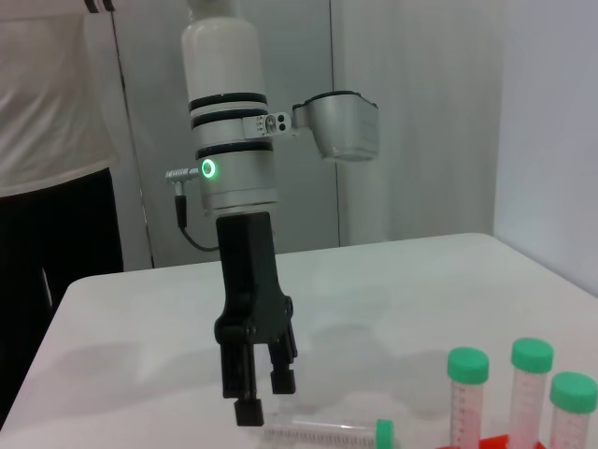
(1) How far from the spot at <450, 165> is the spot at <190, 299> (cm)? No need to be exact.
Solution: about 74 cm
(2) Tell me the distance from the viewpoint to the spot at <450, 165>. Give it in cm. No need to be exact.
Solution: about 122 cm
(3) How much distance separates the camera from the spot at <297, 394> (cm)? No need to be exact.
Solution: about 50 cm
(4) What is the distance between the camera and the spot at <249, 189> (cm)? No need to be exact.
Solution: about 37 cm
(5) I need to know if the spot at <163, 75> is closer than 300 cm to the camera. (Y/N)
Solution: Y
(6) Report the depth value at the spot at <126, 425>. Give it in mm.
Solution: about 462 mm
